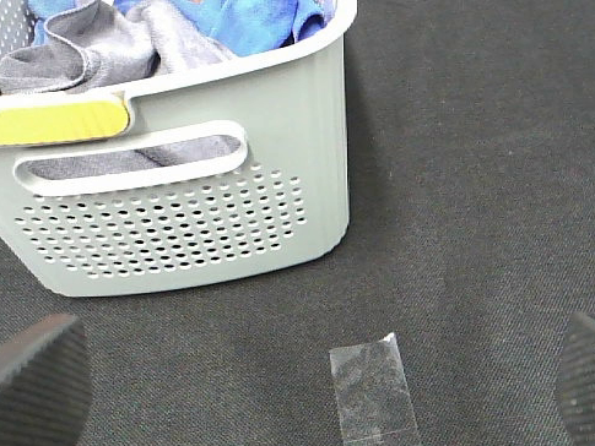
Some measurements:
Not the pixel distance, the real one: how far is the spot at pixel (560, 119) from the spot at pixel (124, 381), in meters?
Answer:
0.398 m
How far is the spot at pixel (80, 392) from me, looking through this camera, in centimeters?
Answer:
11.9 cm
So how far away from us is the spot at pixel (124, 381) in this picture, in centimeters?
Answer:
40.2 cm
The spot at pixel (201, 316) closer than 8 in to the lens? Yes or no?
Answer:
no
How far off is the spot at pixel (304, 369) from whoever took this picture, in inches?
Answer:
15.4 in
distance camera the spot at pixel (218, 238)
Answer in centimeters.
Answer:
38.9 cm
